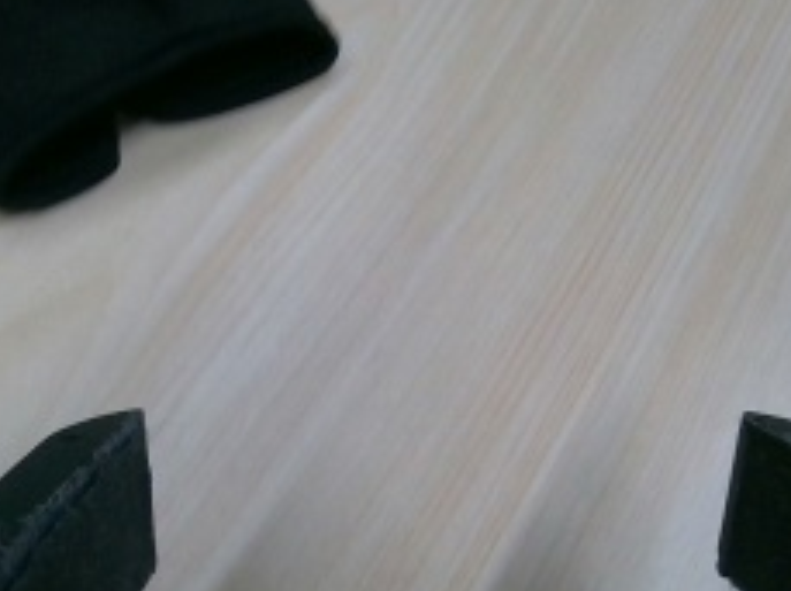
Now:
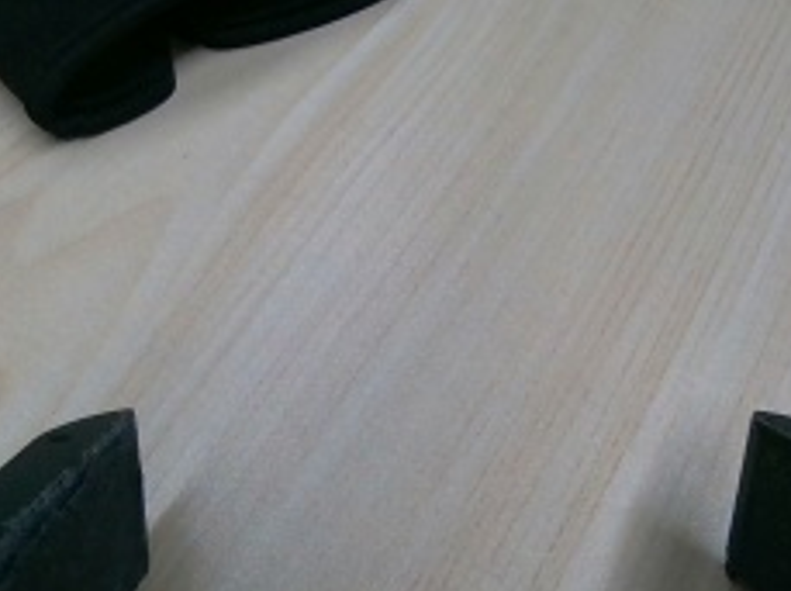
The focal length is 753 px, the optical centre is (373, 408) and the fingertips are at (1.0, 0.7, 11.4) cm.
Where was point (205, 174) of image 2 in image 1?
[146, 254]
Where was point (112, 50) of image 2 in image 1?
[60, 132]
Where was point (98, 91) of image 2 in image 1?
[46, 170]
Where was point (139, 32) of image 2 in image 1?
[89, 119]
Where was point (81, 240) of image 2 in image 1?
[28, 317]
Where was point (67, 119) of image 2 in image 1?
[17, 197]
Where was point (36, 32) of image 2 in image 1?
out of view
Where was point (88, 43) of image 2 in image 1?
[36, 132]
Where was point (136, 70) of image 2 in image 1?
[83, 152]
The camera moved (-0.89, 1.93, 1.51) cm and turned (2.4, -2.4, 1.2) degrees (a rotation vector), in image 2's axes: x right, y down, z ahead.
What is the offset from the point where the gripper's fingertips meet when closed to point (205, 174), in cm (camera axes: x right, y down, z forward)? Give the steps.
In image 1: (146, 254)
Lens distortion: small
Corrected for the turn = (146, 254) rotated by (-2.4, 2.4, -1.2) degrees = (179, 293)
Parallax in y = 293 - 174 = 119 px
Pixels from centre = 293 - 408 = -115 px
Depth = (focal length × move down - pixels from centre × move ahead) / parallax = (753 × 1.93 - (-115) × 1.51) / 119 = (1453.29 - (-173.65)) / 119 = 1626.94 / 119 = 13.7 cm
Right of the camera = (x - centre x) × depth / focal length = (205 - 373) × 13.7 / 753 = -3.1 cm
Down from the camera = (y - centre y) × depth / focal length = (174 - 408) × 13.7 / 753 = -4.3 cm
From the fingertips = (right, down, depth) - fingertips = (-3.1, -4.3, 13.7) - (1.0, 0.7, 11.4) = (-4.1, -5.0, 2.3) cm
Would closing now pinch that exact spot? no
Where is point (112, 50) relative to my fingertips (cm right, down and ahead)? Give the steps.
In image 1: (60, 132)
Lens distortion: small
Corrected for the turn = (60, 132) rotated by (-2.4, 2.4, -1.2) degrees = (95, 177)
Parallax in y = 177 - 50 = 127 px
Pixels from centre = 177 - 408 = -231 px
Depth = (focal length × move down - pixels from centre × move ahead) / parallax = (753 × 1.93 - (-231) × 1.51) / 127 = (1453.29 - (-348.81)) / 127 = 1802.1 / 127 = 14.2 cm
Right of the camera = (x - centre x) × depth / focal length = (112 - 373) × 14.2 / 753 = -4.9 cm
Down from the camera = (y - centre y) × depth / focal length = (50 - 408) × 14.2 / 753 = -6.8 cm
From the fingertips = (right, down, depth) - fingertips = (-4.9, -6.8, 14.2) - (1.0, 0.7, 11.4) = (-5.9, -7.5, 2.8) cm
Would closing now pinch that exact spot? no
